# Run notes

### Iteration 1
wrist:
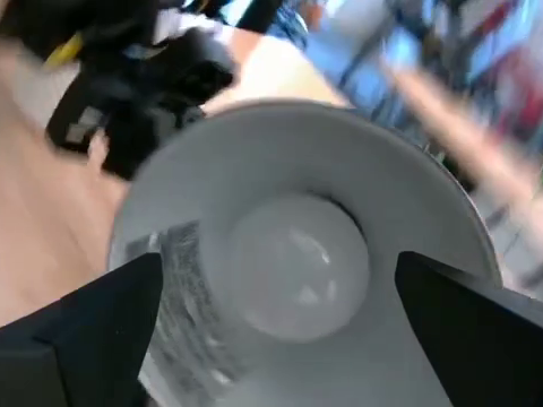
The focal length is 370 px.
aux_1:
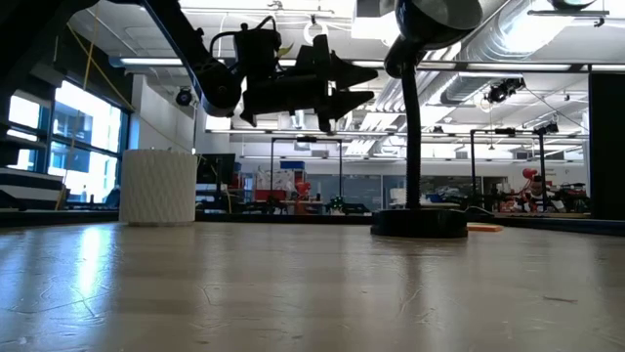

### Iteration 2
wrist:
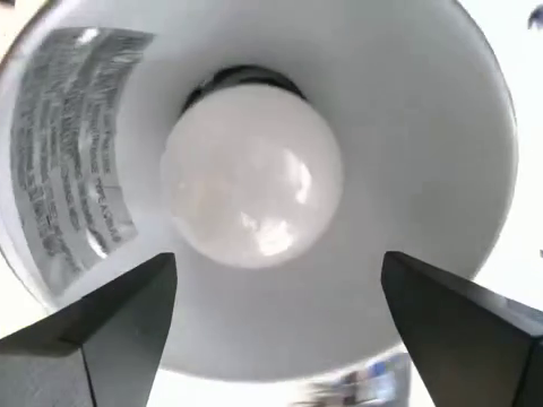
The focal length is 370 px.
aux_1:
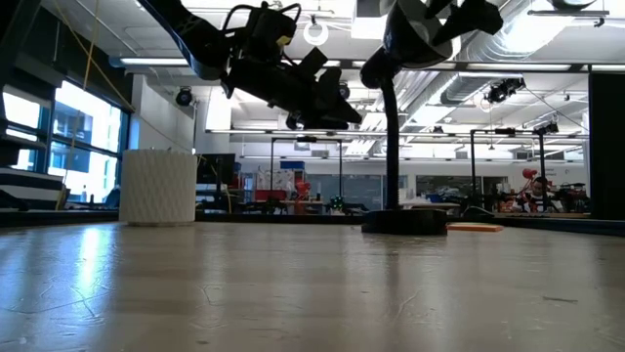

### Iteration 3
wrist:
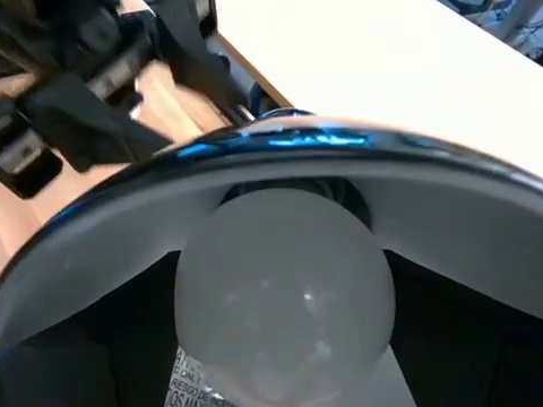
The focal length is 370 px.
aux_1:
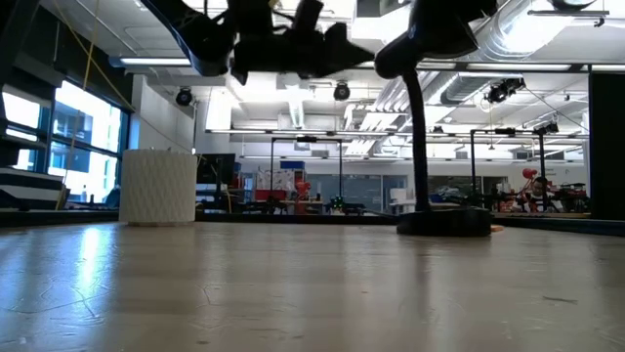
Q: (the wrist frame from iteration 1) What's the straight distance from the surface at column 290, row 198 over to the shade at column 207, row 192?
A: Around 4.0 cm.
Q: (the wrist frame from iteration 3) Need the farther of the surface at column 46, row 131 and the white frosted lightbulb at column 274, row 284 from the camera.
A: The surface at column 46, row 131.
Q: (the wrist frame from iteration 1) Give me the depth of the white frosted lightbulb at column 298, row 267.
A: Around 17.9 cm.
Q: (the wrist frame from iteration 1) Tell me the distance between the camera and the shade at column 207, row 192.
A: Around 15.8 cm.
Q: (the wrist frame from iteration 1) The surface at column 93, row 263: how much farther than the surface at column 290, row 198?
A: Around 25.8 cm.
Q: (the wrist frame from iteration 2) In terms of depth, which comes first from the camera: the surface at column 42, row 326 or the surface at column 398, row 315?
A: The surface at column 42, row 326.
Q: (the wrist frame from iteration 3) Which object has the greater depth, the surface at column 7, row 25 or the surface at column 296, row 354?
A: The surface at column 7, row 25.
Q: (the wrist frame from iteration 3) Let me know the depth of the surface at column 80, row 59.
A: Around 19.6 cm.
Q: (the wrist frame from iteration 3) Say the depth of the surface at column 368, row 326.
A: Around 8.5 cm.
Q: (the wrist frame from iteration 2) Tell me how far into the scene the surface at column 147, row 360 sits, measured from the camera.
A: Around 8.2 cm.
